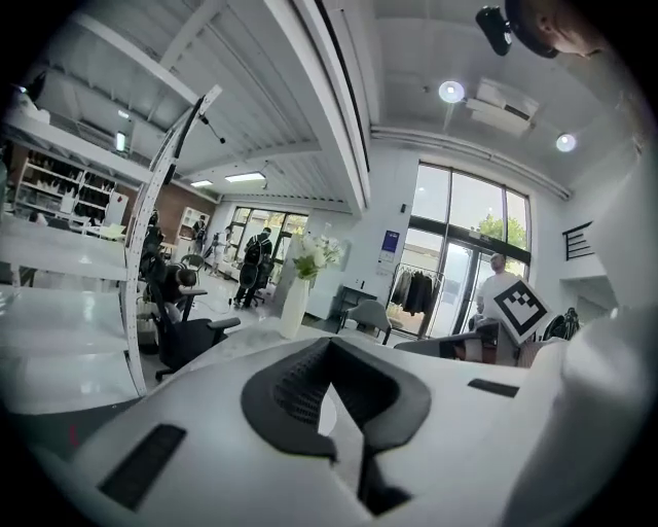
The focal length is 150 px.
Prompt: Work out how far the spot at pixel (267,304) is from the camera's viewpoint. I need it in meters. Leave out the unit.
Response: 3.51

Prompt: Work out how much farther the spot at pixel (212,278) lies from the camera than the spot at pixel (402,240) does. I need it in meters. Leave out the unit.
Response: 0.71

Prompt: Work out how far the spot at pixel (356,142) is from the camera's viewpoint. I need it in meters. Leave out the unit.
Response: 1.71

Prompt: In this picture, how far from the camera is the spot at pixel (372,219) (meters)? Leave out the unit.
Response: 3.40

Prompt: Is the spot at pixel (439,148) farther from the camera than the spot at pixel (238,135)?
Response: yep

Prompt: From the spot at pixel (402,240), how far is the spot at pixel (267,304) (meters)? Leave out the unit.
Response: 3.39

